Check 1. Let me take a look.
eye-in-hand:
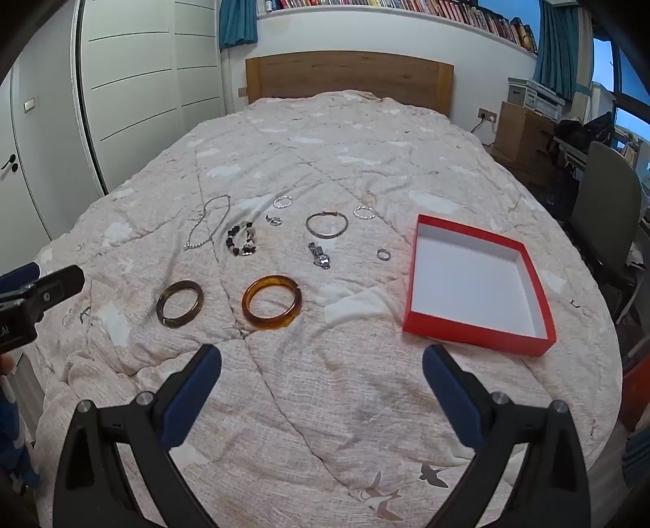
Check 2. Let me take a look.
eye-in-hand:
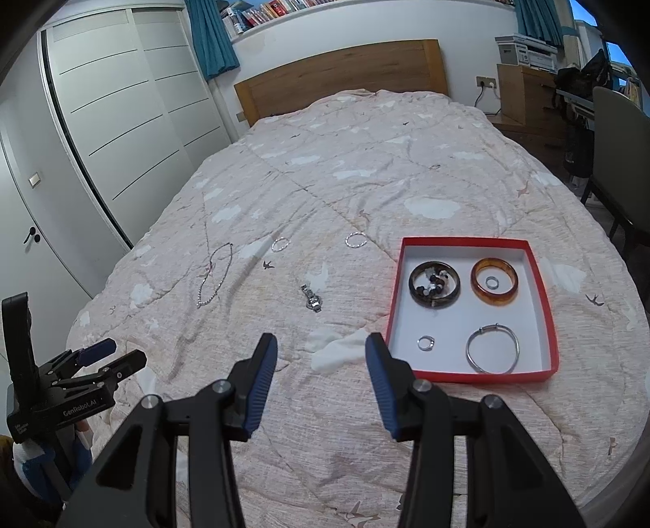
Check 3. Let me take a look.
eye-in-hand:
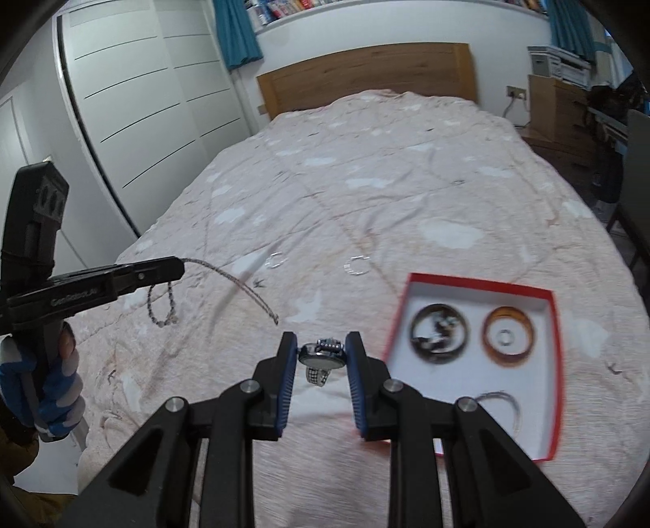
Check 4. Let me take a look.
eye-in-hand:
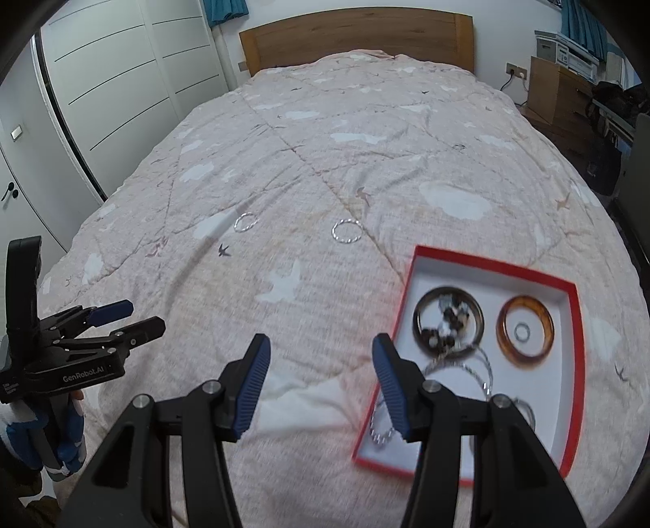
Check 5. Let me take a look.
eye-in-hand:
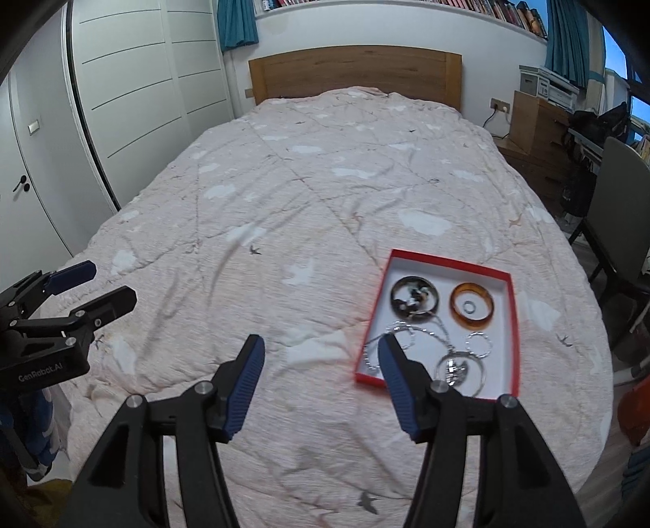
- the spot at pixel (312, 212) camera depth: 51.0 cm.
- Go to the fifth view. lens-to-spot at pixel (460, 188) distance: 56.4 cm.
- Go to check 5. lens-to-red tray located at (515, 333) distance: 25.1 cm.
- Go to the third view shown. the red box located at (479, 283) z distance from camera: 26.3 cm.
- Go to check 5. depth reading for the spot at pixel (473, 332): 29.7 cm.
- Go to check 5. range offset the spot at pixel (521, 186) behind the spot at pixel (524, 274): 18.5 cm.
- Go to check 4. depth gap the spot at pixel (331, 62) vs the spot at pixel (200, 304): 68.4 cm.
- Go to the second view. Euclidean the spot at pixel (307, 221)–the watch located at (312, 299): 20.7 cm.
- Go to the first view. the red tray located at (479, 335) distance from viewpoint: 22.3 cm.
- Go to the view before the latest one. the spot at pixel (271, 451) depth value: 17.0 cm.
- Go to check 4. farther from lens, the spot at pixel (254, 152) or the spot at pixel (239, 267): The spot at pixel (254, 152).
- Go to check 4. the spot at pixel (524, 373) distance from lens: 16.8 cm.
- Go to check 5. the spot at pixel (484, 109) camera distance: 124.2 cm.
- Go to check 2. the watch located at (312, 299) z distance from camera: 36.7 cm.
